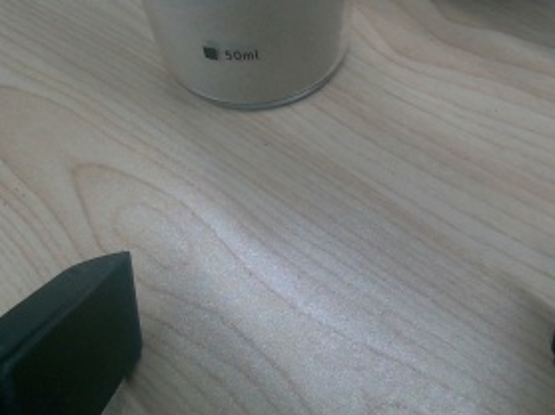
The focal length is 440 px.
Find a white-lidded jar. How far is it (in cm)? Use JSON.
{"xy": [252, 52], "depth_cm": 11.1}
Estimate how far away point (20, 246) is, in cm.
10.8
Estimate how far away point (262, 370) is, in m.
0.092
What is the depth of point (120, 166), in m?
0.119
